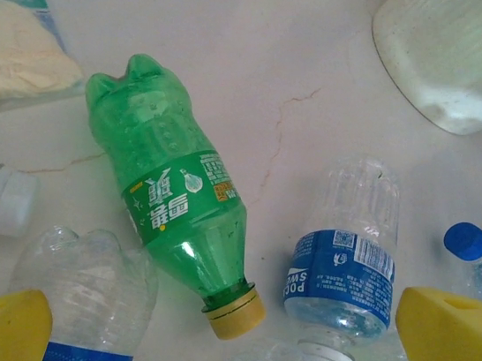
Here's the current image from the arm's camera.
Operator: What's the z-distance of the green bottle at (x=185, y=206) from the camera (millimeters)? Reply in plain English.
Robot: The green bottle at (x=185, y=206) appears at a camera distance of 168 mm.
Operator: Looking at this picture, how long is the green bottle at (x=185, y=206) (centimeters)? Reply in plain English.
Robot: Along its longest axis, the green bottle at (x=185, y=206) measures 14.9 cm.
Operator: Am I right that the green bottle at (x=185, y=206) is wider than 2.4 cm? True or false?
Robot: true
